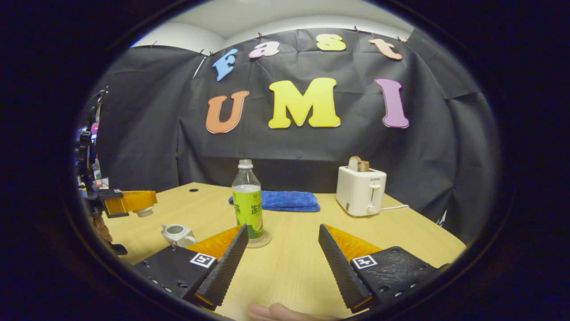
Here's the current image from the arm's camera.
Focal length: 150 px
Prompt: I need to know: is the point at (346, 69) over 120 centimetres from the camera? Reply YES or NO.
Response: NO

